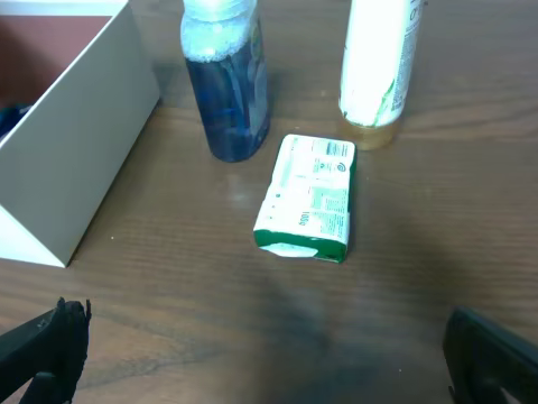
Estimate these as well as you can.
Trimming the picture from its left side, which would disappear sooner: the white bottle seen at (x=382, y=34) or the blue bottle seen at (x=223, y=49)?

the blue bottle

I want to add a text label beside the white bottle seen at (x=382, y=34) on its side away from the gripper. Should it go to the left or right of the white bottle seen at (x=382, y=34)?

right

